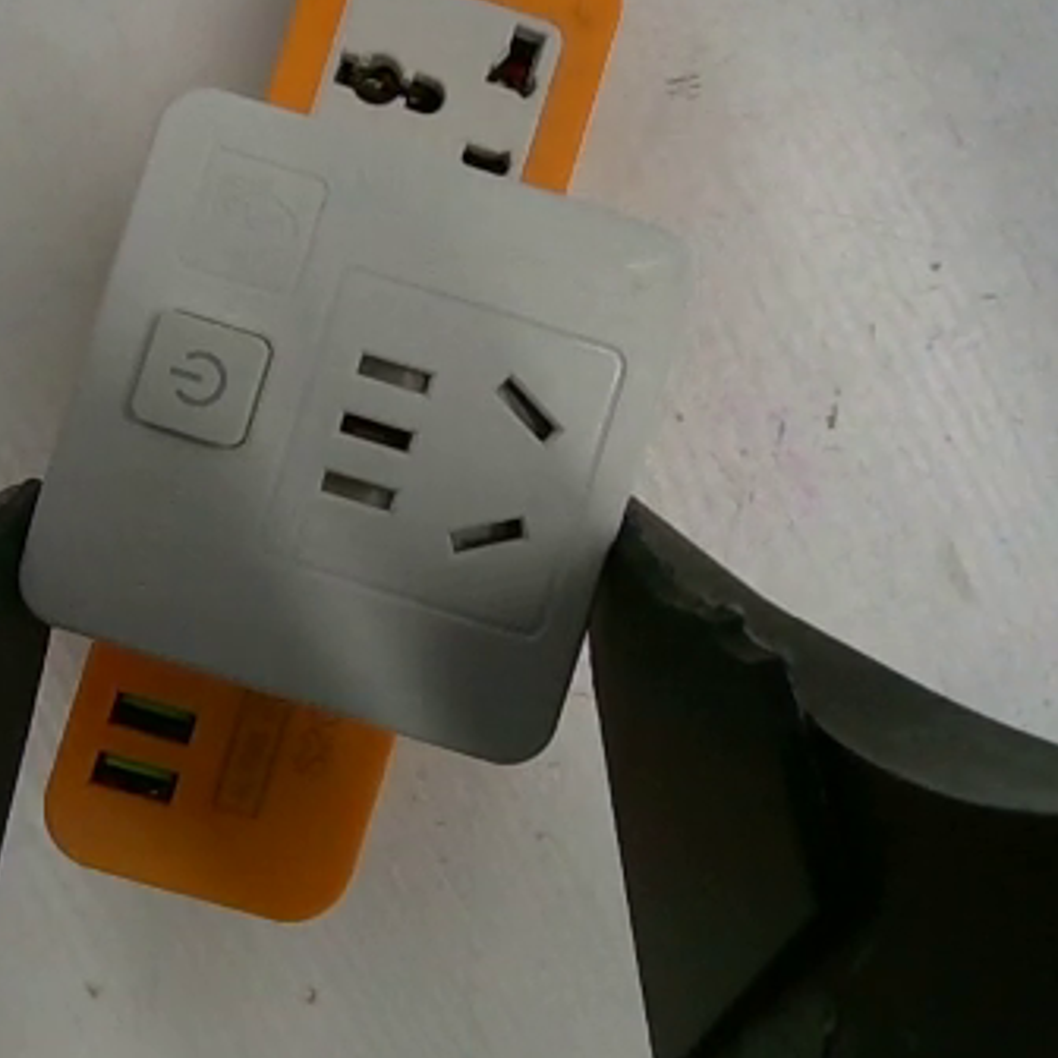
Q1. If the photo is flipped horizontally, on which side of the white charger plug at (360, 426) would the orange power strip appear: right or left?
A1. right

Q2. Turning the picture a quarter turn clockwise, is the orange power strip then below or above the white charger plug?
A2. above

